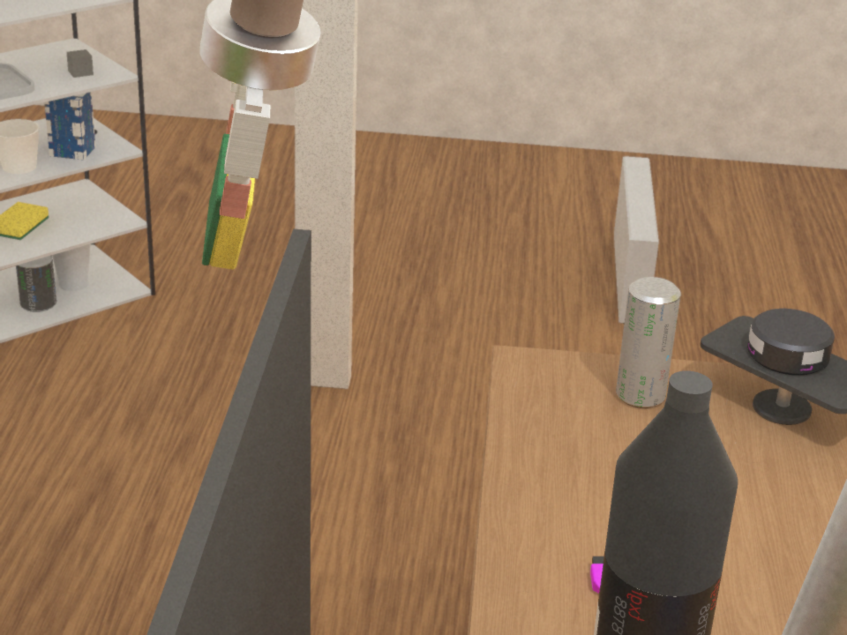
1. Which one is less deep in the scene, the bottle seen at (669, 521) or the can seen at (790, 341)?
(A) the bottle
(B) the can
A
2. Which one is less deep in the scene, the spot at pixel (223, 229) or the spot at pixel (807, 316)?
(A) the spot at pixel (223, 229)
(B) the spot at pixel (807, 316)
A
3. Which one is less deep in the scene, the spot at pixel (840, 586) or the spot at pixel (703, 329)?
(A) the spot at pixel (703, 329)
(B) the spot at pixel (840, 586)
B
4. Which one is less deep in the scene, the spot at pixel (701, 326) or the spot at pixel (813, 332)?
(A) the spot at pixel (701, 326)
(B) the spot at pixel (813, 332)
B
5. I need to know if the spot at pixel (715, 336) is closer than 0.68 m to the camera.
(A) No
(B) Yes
A
